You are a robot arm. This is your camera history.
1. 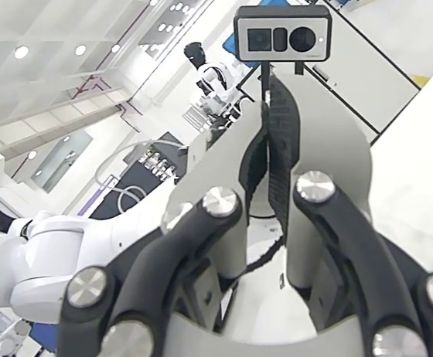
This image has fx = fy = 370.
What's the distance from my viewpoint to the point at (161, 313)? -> 76mm or so.
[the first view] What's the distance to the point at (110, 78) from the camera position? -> I'd estimate 6251mm.
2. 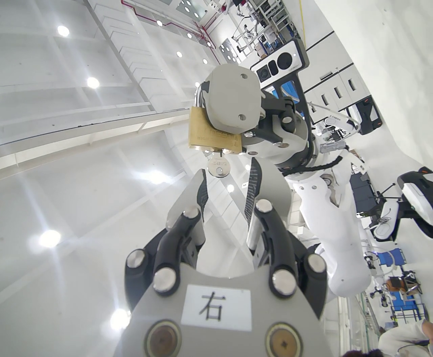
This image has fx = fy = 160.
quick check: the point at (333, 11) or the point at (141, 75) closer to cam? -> The point at (333, 11) sits closer.
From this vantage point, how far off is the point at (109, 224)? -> Close to 2264mm.
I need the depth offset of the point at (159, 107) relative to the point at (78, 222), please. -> The point at (159, 107) sits 1709mm further back.
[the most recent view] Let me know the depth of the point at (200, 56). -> 5464mm or so.
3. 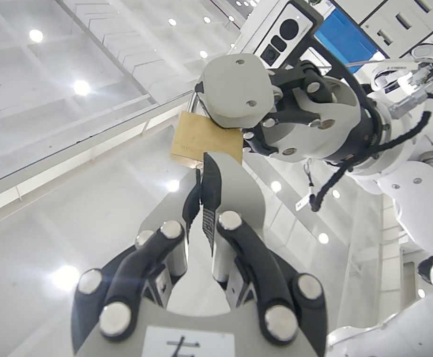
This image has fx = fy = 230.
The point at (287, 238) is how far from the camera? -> About 4118mm from the camera.
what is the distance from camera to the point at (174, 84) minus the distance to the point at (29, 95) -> By about 1350mm.
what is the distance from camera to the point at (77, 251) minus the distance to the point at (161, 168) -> Approximately -994mm.
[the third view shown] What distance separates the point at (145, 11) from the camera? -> Approximately 4619mm.
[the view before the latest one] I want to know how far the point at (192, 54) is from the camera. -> 5300mm, roughly.
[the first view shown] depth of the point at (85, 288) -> That's 81mm.
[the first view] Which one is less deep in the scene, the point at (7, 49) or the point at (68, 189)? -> It looks like the point at (7, 49) is nearer.
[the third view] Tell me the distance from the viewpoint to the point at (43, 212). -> Approximately 2229mm.
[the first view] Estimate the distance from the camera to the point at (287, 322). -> Estimated at 482mm.
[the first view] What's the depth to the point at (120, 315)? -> It's 75mm away.
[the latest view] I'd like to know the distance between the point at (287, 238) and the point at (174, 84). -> About 3436mm apart.
